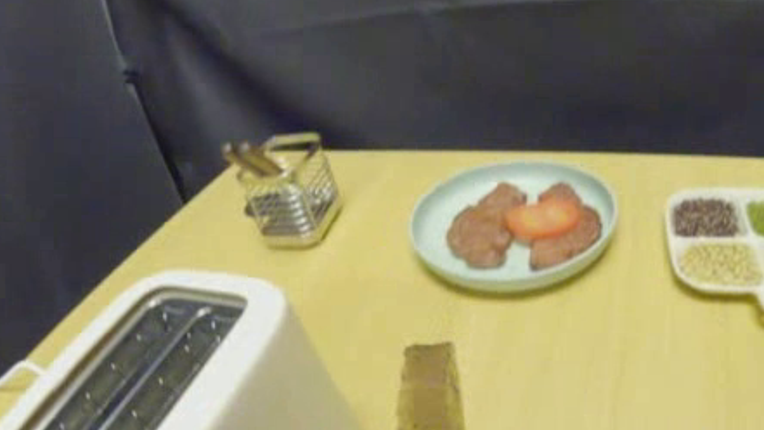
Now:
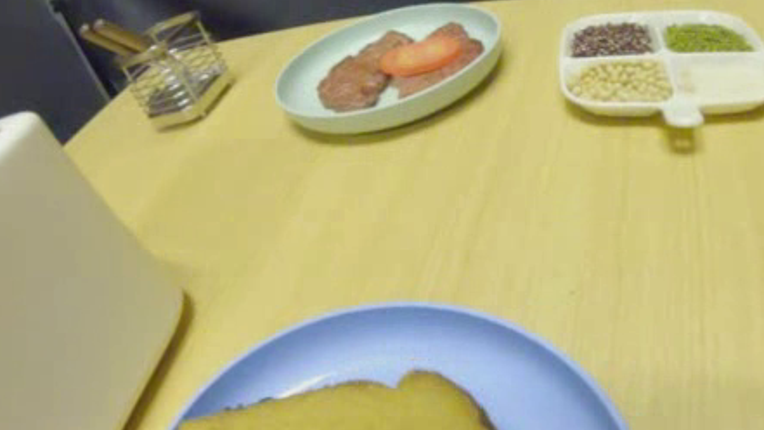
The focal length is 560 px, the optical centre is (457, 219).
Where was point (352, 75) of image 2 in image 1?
[479, 229]
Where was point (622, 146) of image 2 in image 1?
[722, 321]
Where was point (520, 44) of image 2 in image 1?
[627, 213]
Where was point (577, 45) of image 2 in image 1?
[679, 222]
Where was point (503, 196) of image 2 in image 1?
[635, 363]
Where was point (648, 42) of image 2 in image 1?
[736, 221]
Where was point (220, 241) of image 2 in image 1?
[381, 384]
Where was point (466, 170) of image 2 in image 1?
[600, 336]
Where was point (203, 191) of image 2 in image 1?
[345, 327]
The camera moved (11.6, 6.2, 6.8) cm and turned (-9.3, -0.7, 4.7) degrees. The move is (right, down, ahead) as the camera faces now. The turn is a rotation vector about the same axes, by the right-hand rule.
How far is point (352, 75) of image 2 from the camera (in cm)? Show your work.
In image 1: (479, 229)
Lens distortion: too large to triangulate
Depth ≈ 46.9 cm
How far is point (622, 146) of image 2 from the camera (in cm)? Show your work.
In image 1: (722, 321)
Lens distortion: too large to triangulate
Depth ≈ 34.6 cm
